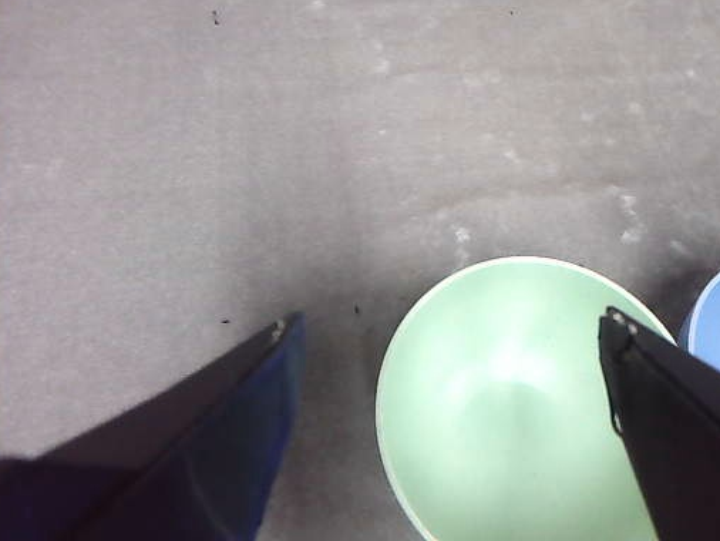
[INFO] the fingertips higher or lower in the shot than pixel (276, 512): Higher.
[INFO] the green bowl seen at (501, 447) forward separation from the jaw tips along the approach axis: 16 cm.
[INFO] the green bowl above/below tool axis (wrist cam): 17 cm down.
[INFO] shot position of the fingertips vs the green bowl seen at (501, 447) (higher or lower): Higher.
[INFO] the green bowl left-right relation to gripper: Right.
